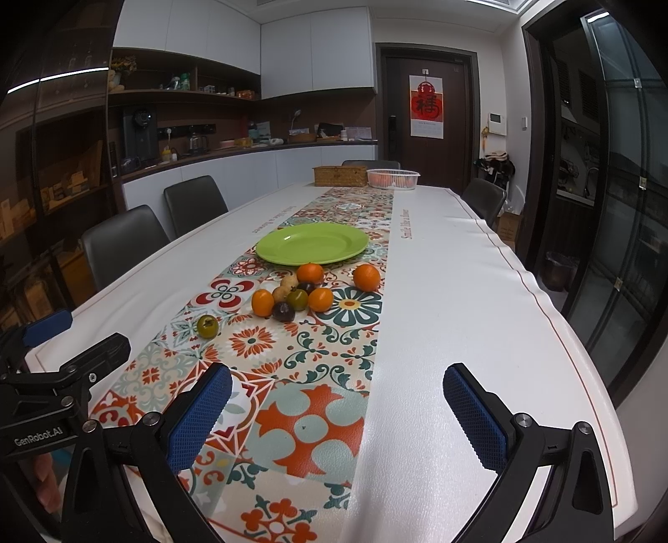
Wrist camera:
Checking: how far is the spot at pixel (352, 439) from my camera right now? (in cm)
Estimated at 18.3 cm.
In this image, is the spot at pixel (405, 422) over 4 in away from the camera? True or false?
True.
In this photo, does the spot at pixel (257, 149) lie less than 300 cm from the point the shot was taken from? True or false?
True.
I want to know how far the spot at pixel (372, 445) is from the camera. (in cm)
About 17.8 cm from the camera.
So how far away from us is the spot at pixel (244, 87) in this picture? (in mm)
About 1834 mm from the camera.
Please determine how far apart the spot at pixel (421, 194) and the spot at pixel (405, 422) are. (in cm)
Around 101.5 cm.
